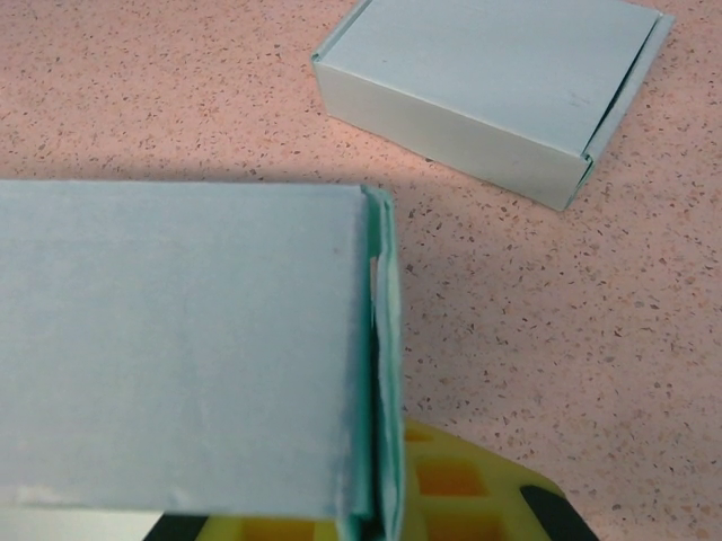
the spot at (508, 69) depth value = 21.3cm.
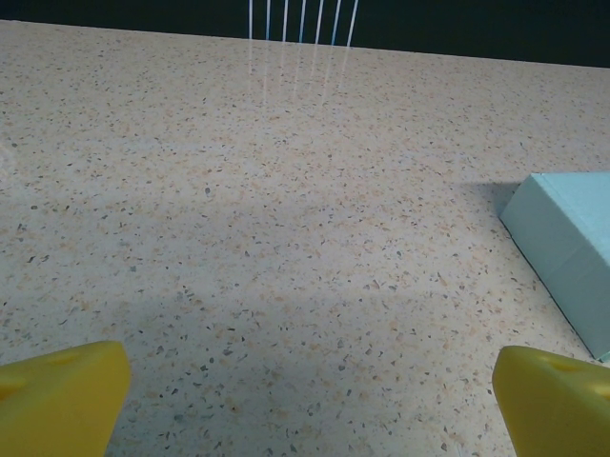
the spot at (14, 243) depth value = 19.8cm.
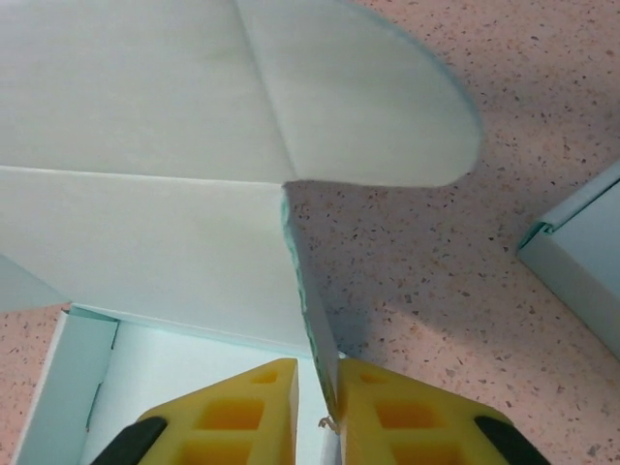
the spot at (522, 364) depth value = 17.5cm.
